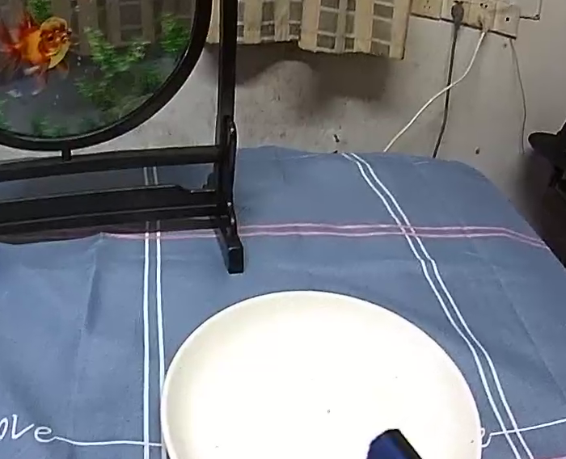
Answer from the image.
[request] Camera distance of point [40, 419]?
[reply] around 13.1 inches
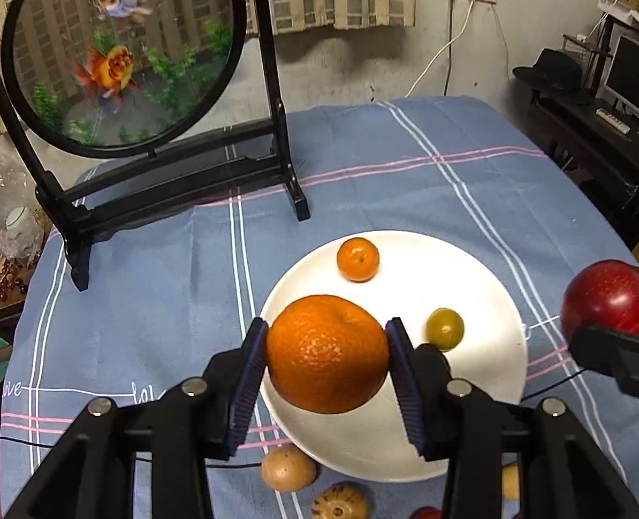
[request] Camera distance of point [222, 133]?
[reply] around 15.2 inches
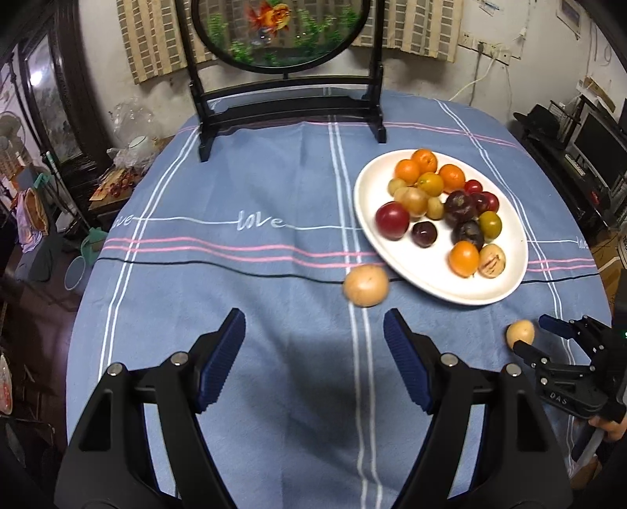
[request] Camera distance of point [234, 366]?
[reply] around 7.9 inches
